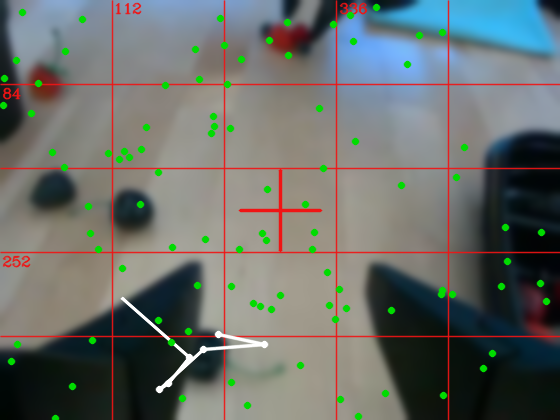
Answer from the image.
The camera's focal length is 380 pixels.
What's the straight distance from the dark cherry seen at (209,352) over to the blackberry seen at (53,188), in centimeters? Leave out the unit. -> 14.3
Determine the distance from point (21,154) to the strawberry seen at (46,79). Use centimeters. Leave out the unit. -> 7.4
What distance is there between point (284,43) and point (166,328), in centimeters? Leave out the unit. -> 37.5
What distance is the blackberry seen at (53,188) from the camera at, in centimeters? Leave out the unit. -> 22.4
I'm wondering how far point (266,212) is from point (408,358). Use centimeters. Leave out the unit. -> 18.1
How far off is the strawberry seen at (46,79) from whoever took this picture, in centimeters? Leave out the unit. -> 29.0
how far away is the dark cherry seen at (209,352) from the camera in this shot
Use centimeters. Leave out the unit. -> 17.7
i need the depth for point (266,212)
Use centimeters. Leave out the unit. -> 25.8
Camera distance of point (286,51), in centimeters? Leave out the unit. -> 39.8
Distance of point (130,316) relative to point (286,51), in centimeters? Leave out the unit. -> 37.9
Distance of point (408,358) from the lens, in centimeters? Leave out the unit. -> 8.4
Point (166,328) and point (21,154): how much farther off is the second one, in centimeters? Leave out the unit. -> 18.2
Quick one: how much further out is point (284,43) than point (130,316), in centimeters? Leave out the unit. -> 32.3
